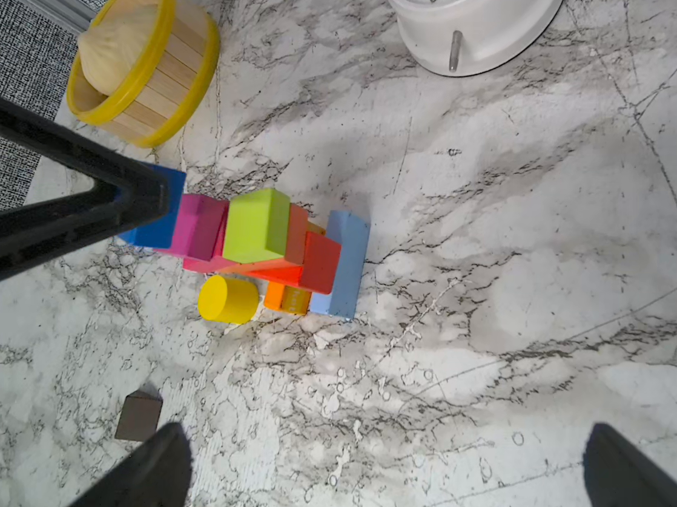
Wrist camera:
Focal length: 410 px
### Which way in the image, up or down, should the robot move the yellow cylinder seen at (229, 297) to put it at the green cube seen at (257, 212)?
up

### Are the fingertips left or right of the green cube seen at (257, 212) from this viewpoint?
right

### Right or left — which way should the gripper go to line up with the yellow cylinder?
left

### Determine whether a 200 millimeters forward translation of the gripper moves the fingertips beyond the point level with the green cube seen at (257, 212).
yes

